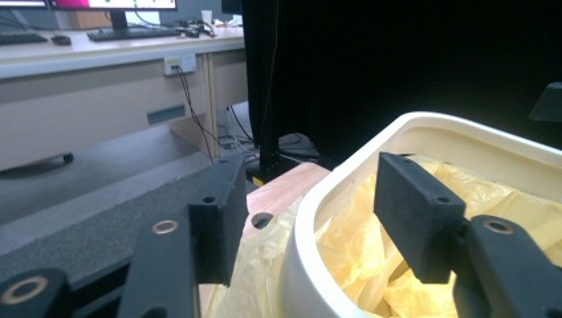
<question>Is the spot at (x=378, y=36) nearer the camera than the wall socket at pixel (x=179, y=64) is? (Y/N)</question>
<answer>Y</answer>
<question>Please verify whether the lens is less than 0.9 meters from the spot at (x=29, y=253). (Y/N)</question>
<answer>N</answer>
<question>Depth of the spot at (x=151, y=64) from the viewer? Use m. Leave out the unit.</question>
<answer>1.33</answer>
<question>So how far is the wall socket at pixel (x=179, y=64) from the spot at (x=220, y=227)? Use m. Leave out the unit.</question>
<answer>1.51</answer>
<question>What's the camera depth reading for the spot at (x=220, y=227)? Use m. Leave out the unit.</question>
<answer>0.07</answer>
